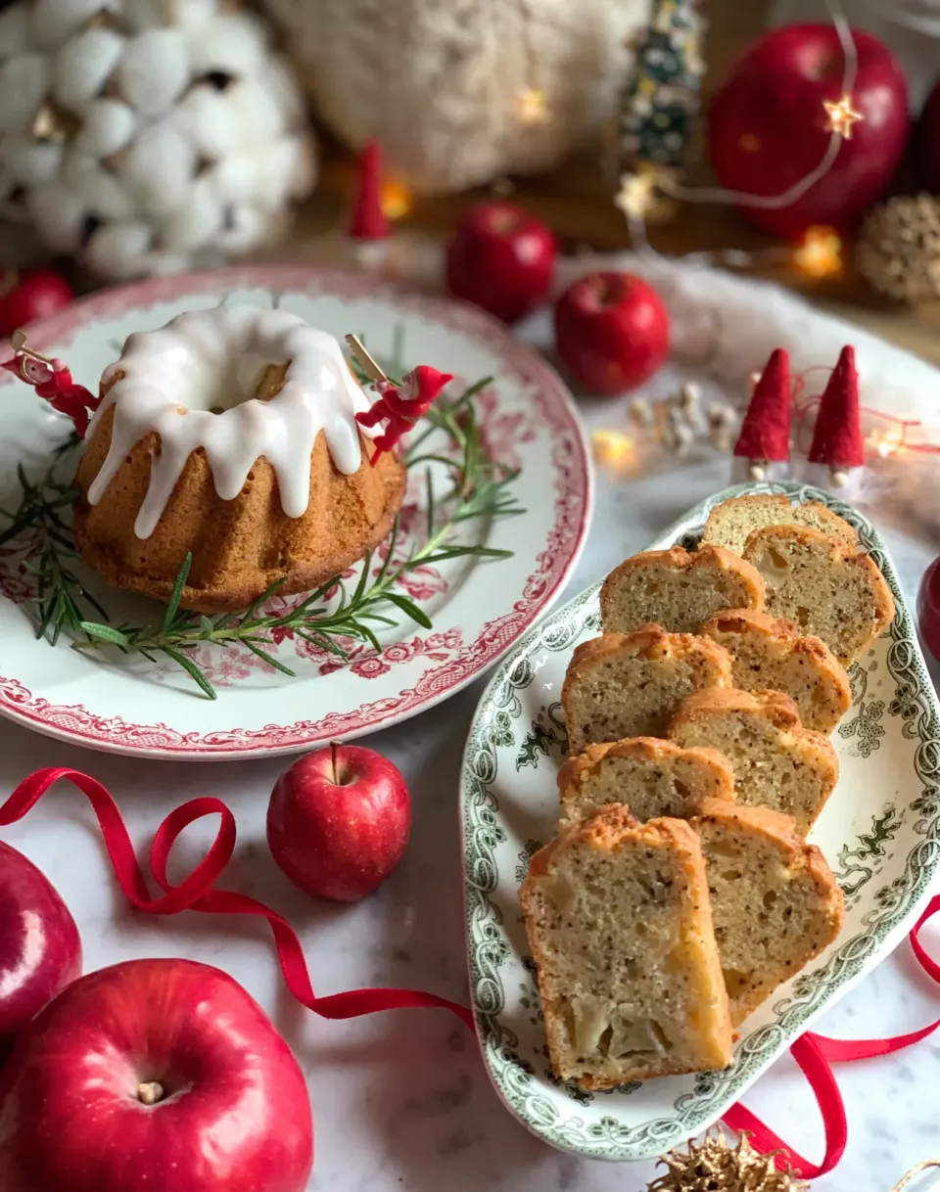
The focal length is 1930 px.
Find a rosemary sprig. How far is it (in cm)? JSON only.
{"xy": [367, 592], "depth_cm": 76.6}
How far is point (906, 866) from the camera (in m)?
0.659
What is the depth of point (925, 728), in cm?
69.6
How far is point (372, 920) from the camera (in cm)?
69.1
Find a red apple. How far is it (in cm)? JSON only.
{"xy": [797, 125], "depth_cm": 89.0}
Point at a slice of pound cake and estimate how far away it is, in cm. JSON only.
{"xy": [625, 951], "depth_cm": 60.9}
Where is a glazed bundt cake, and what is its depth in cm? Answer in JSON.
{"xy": [230, 461], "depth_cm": 72.2}
